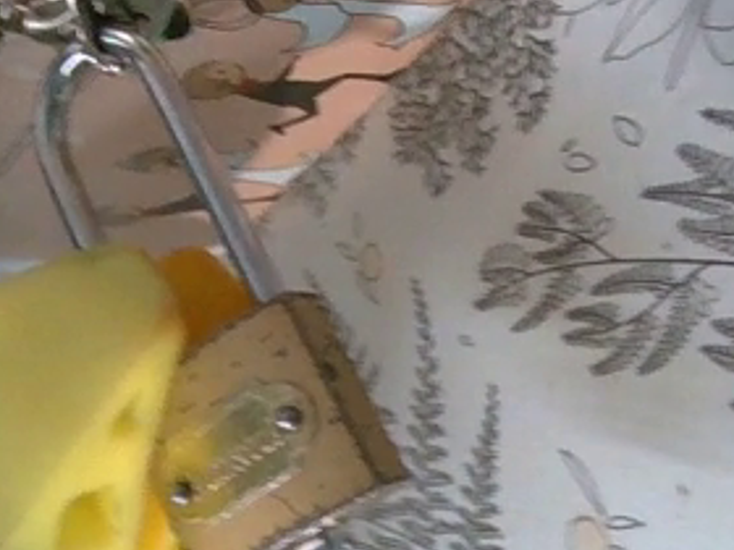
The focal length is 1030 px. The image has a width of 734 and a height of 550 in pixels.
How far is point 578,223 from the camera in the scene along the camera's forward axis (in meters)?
0.143

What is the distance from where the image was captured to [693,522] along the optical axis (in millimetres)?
125

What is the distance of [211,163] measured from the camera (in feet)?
0.430

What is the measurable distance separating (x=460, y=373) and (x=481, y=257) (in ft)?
0.067

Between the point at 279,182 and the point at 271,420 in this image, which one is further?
the point at 279,182

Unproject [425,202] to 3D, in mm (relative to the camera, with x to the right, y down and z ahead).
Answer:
(10, -12, 178)

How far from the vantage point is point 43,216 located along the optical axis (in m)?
0.208

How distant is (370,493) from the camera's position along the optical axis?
112mm

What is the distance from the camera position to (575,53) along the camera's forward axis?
14.3 cm

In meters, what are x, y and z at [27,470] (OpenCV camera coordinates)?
(-0.037, 0.022, 0.115)

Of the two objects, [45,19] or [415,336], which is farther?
[415,336]

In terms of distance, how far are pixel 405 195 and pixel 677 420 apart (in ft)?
0.241

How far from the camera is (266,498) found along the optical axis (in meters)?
0.116

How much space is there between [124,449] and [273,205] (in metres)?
0.118

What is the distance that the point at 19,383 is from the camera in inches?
4.67

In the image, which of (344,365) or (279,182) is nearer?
(344,365)

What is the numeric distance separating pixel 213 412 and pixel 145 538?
0.024m

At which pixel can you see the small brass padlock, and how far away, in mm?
(263, 436), 117 mm
